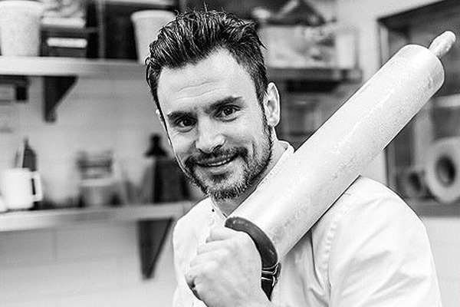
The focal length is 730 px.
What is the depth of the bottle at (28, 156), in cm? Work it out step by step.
Opposite edges: (27, 138), (27, 169)
Physical span: about 9.1 cm
Span in pixels = 169 - 138 = 31 px
Depth = focal length * physical span / span in pixels = 730 * 9.1 / 31 = 214.3 cm
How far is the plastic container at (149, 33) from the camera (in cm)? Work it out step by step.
Opposite edges: (173, 12), (138, 62)
Physical span: about 18.5 cm
Span in pixels = sqrt((173 - 138)^2 + (62 - 12)^2) = 61 px
Depth = focal length * physical span / span in pixels = 730 * 18.5 / 61 = 221.4 cm
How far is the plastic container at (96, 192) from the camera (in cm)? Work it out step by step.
Opposite edges: (79, 192), (113, 192)
Physical span: about 10.4 cm
Span in pixels = 113 - 79 = 34 px
Depth = focal length * physical span / span in pixels = 730 * 10.4 / 34 = 223.3 cm
